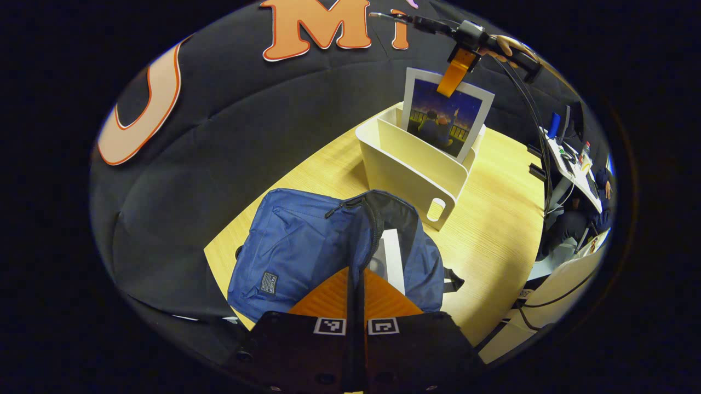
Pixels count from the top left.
What's the distance between the light grain at <493, 219> and the spot at <210, 234>? Approx. 83.4 cm
Tell me how far into the scene the light grain at <493, 219> sits, measured from the camera. Approx. 34.2 cm
What's farther from the viewpoint: the spot at <279, 131> or the spot at <317, 218>? The spot at <279, 131>
In this image, is the spot at <395, 298> over 5 cm away from the camera? Yes
In this picture, how far from the camera is the spot at <432, 296>? Approx. 23.3 cm
